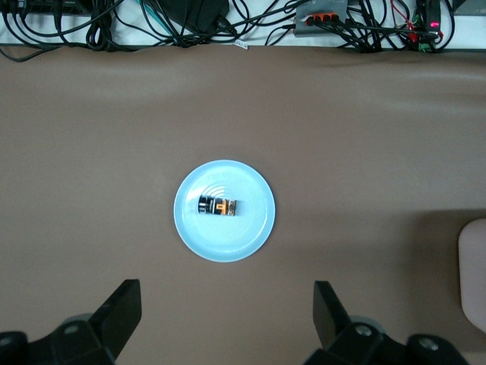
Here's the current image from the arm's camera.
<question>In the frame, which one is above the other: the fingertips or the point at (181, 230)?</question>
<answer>In the frame, the point at (181, 230) is above the fingertips.</answer>
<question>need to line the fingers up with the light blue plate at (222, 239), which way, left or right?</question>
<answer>I'm going with left.</answer>
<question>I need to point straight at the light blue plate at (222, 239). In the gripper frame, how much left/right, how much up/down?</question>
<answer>You'd move 34mm to the left and 71mm down.</answer>
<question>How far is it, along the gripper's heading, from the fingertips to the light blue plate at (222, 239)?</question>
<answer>About 381mm along the axis.</answer>
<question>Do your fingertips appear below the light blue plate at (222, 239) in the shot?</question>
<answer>Yes.</answer>
